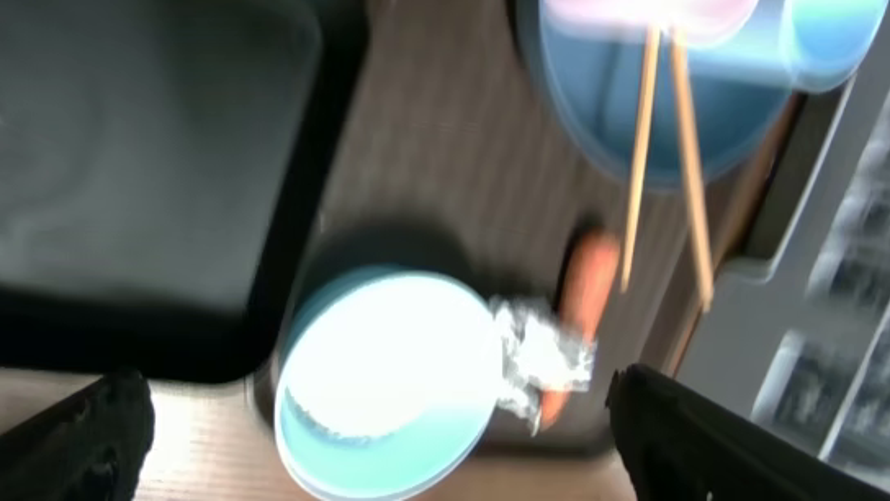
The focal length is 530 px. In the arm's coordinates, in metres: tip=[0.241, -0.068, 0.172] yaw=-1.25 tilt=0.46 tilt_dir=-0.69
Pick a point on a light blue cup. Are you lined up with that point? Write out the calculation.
Light blue cup: pixel (385, 467)
Where the gripper would land: (230, 202)
Gap right in the image ~ 0.071 m
Gap up in the image ~ -0.148 m
Image right, in the arm's axes = (cos(yaw), sin(yaw)) = (cos(-1.25), sin(-1.25)) = (0.315, -0.949)
Image up, in the arm's axes = (-sin(yaw), cos(yaw)) = (0.949, 0.315)
Move = gap right * image right + gap up * image up = 0.071 * (0.315, -0.949) + (-0.148) * (0.949, 0.315) = (-0.118, -0.114) m
Target = tip + move = (0.241, -0.068) + (-0.118, -0.114) = (0.123, -0.182) m
Distance to move = sqrt((-0.118)**2 + (-0.114)**2) = 0.164 m
Lined up (within 0.02 m)? 0.164 >= 0.02, so no
